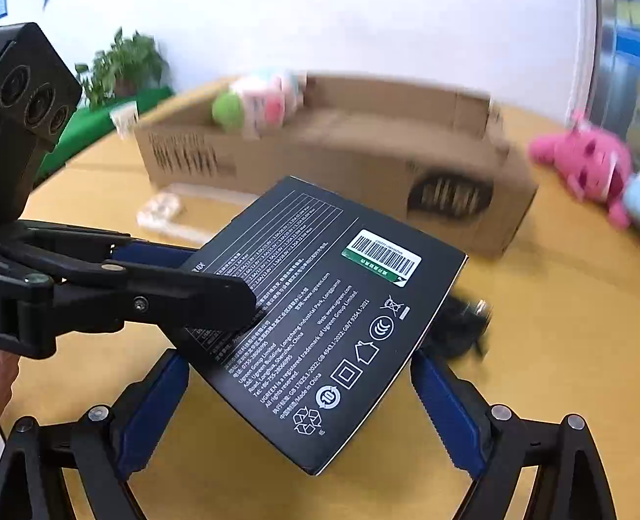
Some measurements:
Looking at this photo, what's the depth of pixel <499, 454>? 5.6 cm
Distance of pixel <197, 423> from the lens? 15.9 cm
Distance of pixel <432, 165> from camera < 9 cm? Write 1 for yes and 0 for no. 0
From the camera, how far is pixel <174, 54>? 103.0 cm
